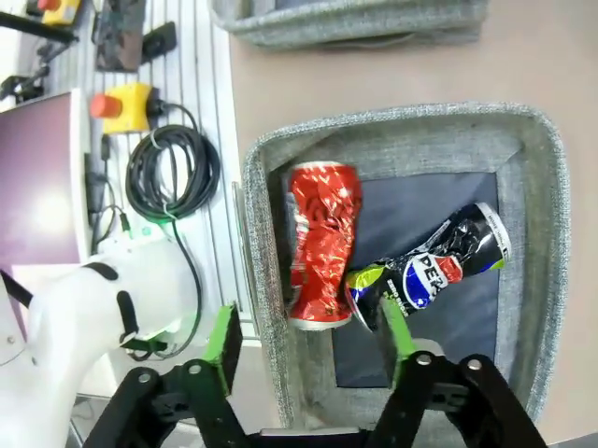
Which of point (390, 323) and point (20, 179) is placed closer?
point (390, 323)

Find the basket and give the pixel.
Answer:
[402,126]

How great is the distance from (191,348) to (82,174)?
1.203 ft

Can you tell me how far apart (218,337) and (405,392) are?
72 millimetres

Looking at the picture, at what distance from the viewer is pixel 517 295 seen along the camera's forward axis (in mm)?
257

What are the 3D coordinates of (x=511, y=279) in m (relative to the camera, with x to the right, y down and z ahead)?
(0.187, 0.042, 0.257)

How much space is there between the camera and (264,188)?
0.24 meters

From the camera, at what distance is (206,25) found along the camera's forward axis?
451mm

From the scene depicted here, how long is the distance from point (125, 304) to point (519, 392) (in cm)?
44.0

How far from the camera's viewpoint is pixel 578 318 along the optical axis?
250mm

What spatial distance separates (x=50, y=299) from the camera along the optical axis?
0.941 ft

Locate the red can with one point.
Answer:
(320, 245)

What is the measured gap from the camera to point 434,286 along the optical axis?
0.789 feet

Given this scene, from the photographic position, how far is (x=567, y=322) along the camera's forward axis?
9.99 inches

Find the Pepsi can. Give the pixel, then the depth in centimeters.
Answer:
[434, 269], 23.8 centimeters

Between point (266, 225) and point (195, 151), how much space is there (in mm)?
276

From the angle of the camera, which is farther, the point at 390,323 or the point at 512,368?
the point at 512,368

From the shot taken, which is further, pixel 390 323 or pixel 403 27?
pixel 403 27

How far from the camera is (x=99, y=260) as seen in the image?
395 mm

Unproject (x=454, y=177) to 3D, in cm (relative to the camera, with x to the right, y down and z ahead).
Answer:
(13.0, -4.5, 26.2)
